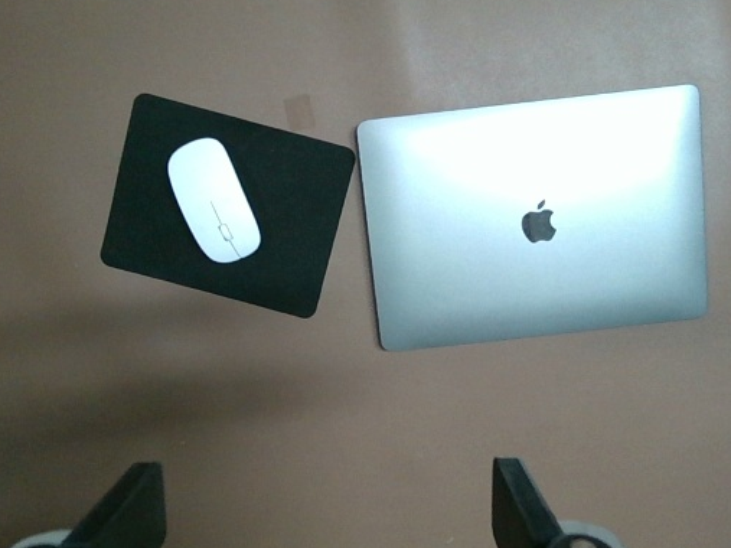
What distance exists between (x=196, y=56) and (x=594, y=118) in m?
0.359

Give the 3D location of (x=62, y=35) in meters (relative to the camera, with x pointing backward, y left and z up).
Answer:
(-0.492, 0.271, 0.214)

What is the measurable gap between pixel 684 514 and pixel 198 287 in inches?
20.50

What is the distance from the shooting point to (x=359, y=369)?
20.98 inches

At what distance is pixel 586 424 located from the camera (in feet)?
1.762

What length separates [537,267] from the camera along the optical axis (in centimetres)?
51.0

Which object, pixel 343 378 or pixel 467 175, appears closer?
pixel 467 175

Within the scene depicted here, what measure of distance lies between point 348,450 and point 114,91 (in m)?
0.399

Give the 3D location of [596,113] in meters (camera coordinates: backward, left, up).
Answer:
(-0.490, -0.205, 0.143)

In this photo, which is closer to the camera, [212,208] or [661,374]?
[212,208]

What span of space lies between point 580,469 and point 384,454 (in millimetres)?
191

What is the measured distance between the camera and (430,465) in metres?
0.546

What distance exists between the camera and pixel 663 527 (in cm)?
55.1

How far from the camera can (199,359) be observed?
53.4 cm

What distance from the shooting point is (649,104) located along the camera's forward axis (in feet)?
1.602

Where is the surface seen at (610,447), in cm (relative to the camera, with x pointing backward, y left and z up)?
(-54.0, -23.7, -16.8)

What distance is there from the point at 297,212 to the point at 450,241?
142 millimetres

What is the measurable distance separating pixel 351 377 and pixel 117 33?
0.378 metres

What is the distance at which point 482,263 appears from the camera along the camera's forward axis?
0.511 m

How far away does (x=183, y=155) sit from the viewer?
492 mm

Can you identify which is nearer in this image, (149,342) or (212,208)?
(212,208)
